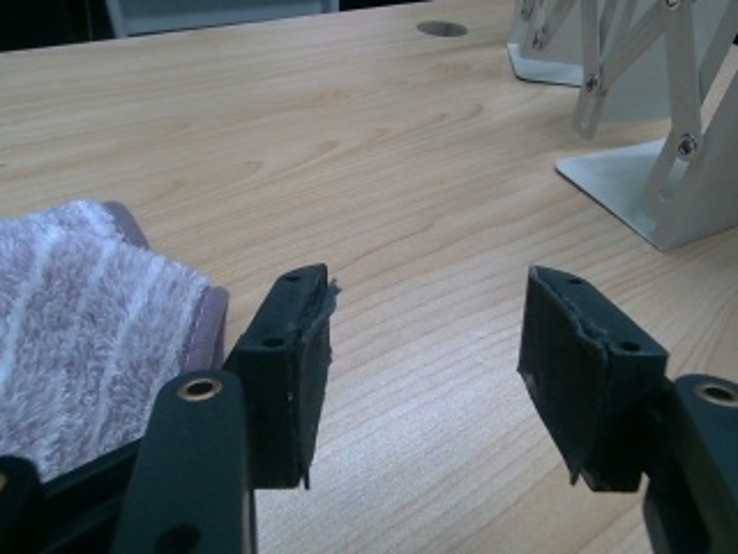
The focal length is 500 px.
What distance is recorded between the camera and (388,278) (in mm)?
213

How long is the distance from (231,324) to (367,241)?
7.4cm

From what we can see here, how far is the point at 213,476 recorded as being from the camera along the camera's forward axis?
2.15 inches

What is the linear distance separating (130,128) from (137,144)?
2.1 cm

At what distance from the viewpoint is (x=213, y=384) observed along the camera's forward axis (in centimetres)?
7.2

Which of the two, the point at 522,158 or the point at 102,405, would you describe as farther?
the point at 522,158

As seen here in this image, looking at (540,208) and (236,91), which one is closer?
(540,208)

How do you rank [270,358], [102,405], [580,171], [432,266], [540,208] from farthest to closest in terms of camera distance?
[580,171] > [540,208] > [432,266] > [102,405] > [270,358]

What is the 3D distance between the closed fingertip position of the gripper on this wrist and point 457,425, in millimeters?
71

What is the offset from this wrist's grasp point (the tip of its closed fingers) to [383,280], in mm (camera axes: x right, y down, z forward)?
(-6, -1, 101)

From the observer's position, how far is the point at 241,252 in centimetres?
22.1

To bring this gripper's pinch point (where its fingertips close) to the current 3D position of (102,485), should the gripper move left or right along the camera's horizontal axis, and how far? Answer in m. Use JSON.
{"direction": "left", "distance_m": 0.046}

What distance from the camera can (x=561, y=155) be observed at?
302 millimetres

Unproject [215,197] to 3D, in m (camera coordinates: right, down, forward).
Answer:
(-0.076, -0.040, 0.250)

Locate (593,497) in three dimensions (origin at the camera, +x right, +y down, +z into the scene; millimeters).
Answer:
(67, 65, 146)

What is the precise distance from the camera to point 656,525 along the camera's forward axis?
0.065m

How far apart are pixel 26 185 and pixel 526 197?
254 mm

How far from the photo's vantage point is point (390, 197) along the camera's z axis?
25.9cm

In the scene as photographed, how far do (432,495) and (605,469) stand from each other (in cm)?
8.2

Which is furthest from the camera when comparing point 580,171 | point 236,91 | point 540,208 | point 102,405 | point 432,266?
point 236,91

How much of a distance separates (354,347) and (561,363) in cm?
10.9

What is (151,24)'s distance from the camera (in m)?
1.579

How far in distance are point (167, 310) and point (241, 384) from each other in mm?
79

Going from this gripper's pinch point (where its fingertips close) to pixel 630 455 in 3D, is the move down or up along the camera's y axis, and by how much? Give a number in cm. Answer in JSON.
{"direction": "down", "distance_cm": 2.4}

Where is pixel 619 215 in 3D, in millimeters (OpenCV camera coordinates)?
(130, -32, 257)

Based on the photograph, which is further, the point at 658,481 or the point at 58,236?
the point at 58,236

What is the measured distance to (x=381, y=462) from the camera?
15.2 cm
